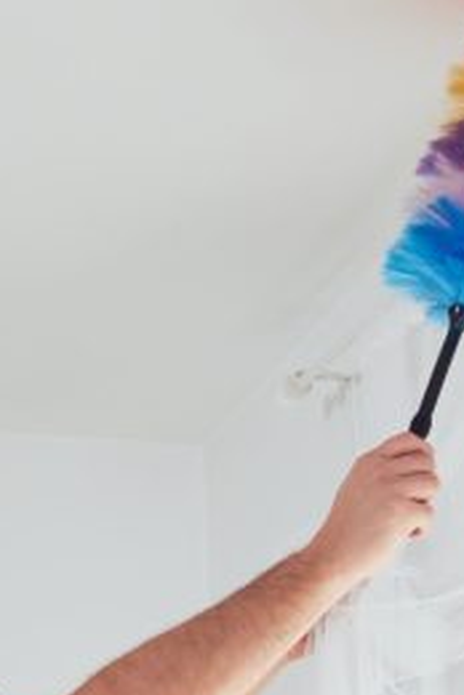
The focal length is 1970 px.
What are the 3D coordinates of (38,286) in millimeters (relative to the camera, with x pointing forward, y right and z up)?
(3080, -302, 96)

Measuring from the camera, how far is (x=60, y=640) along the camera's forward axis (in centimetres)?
359

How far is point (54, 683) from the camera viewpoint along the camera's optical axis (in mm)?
3544

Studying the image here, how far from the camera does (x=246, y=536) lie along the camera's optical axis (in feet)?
11.6

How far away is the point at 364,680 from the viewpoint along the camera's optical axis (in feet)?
8.10

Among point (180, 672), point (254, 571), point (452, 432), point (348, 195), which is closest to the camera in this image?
point (180, 672)

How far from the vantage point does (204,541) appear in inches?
148

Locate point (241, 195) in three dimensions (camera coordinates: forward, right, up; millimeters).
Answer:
(2808, 13, 215)

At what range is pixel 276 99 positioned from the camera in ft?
8.43

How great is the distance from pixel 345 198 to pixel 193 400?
0.84 meters

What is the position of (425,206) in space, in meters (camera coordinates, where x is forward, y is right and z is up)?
(2.08, 0.20, 0.15)

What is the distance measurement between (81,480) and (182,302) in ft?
2.26

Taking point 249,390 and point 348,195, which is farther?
point 249,390

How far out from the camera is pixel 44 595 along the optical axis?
11.9ft

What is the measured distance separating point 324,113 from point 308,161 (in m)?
0.13

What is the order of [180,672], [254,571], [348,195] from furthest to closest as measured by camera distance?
[254,571] → [348,195] → [180,672]

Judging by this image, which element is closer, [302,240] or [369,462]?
[369,462]

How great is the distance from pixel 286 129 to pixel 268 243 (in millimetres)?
350

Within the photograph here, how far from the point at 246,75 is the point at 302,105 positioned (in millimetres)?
106

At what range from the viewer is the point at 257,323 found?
3.24m

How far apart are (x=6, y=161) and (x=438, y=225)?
0.85 metres

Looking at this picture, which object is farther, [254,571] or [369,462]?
[254,571]

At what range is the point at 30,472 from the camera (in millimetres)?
3697
